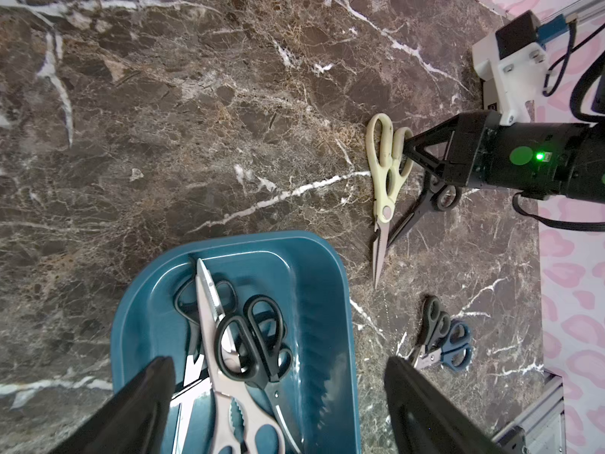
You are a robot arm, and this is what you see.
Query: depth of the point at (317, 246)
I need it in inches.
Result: 7.9 inches
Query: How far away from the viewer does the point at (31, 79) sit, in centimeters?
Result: 15.2 centimeters
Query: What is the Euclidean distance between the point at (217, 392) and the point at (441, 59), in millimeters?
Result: 497 millimeters
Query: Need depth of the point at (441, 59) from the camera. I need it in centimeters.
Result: 40.3 centimeters
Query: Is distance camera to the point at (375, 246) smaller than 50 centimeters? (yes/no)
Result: yes
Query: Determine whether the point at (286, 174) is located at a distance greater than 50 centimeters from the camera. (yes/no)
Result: no
